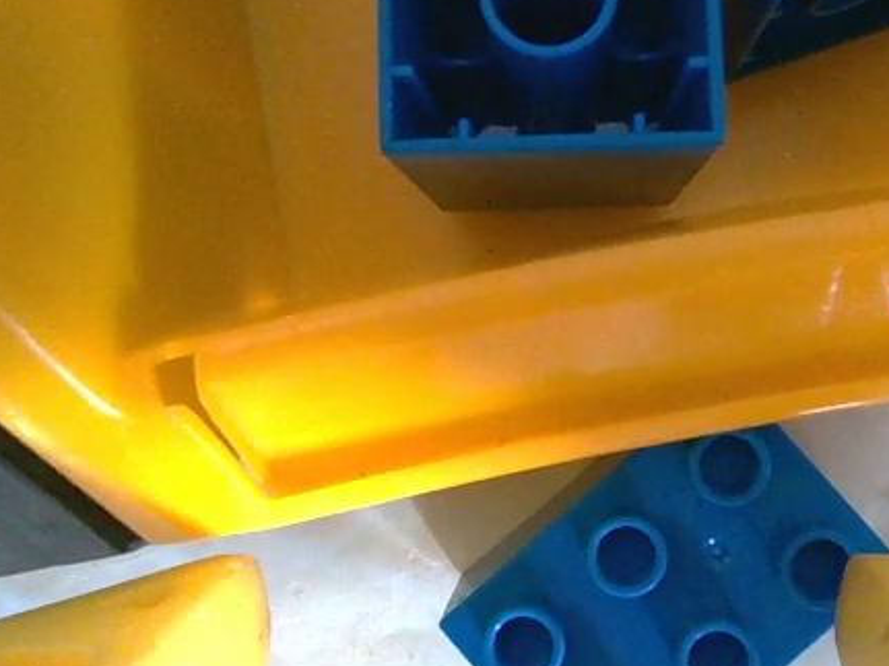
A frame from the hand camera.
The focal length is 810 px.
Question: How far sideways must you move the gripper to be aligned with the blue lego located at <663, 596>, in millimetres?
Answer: right: 13

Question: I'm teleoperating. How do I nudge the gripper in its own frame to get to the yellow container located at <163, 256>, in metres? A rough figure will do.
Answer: left: 0.04, up: 0.04 and forward: 0.01

